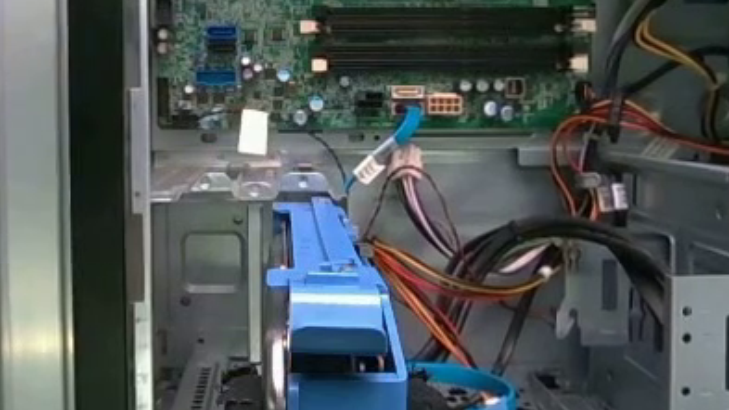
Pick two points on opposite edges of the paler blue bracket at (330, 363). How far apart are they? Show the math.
Real size ≈ 1.9 cm
Edges: (291, 367), (402, 357)
Size in the image = sqrt((402 - 291)^2 + (367 - 357)^2) = 111 px
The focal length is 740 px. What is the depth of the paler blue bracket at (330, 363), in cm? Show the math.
Depth = focal length * real size / size in the image = 740 * 1.9 / 111 = 12.7 cm
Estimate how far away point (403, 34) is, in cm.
40.3
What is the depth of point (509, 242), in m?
0.37
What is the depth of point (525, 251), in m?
0.40
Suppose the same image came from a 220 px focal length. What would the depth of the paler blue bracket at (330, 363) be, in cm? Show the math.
Depth = focal length * real size / size in the image = 220 * 1.9 / 111 = 3.8 cm
